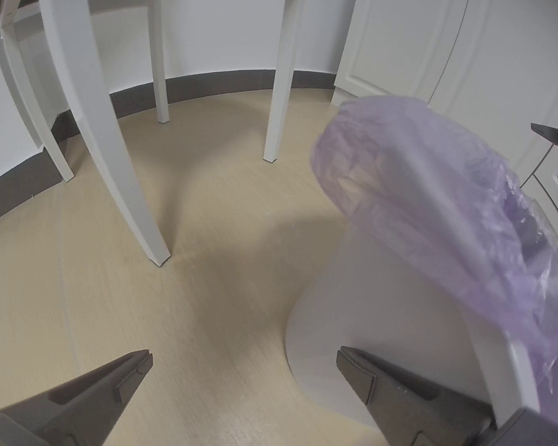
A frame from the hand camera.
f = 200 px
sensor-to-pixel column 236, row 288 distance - 26.4 cm
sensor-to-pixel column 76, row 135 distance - 45.0 cm
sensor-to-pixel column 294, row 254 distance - 32.4 cm
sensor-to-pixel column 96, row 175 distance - 35.0 cm
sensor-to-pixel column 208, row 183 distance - 39.0 cm
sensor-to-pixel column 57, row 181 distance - 30.9 cm
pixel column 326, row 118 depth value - 76.7 cm
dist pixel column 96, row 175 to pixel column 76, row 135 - 32.2 cm
